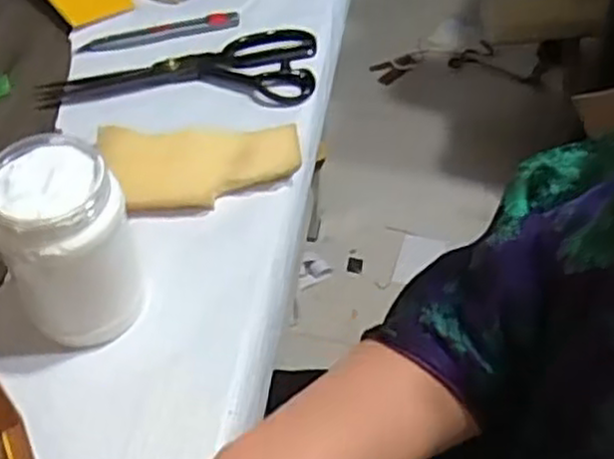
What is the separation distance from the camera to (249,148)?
582 mm

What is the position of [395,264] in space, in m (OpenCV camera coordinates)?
(0.171, 0.068, 1.445)

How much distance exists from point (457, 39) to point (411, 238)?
62.4 cm

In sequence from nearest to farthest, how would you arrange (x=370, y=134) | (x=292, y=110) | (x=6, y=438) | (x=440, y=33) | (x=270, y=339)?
(x=6, y=438)
(x=270, y=339)
(x=292, y=110)
(x=370, y=134)
(x=440, y=33)

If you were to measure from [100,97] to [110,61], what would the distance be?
0.181 feet

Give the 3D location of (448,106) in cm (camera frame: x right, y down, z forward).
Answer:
(32.9, -28.9, 173.8)

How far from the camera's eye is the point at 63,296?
1.495 ft

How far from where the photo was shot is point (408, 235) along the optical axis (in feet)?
4.851

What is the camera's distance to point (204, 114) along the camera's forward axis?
654mm

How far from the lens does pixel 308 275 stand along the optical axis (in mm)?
1394

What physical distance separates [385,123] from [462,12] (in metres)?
0.537

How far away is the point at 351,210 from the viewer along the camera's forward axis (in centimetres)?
149.9

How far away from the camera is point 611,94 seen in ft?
3.700

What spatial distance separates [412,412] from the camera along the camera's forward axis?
0.363m

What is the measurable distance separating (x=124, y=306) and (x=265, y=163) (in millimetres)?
164

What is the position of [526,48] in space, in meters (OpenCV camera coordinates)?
(0.509, -0.420, 1.726)

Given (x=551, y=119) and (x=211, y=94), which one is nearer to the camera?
(x=211, y=94)

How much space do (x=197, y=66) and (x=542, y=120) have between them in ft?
4.124

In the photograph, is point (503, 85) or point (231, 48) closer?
point (231, 48)

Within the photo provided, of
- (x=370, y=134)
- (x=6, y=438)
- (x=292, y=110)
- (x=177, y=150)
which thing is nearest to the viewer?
(x=6, y=438)

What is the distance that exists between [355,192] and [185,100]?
2.971 ft

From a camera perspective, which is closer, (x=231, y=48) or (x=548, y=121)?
(x=231, y=48)

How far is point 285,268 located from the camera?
0.549 metres
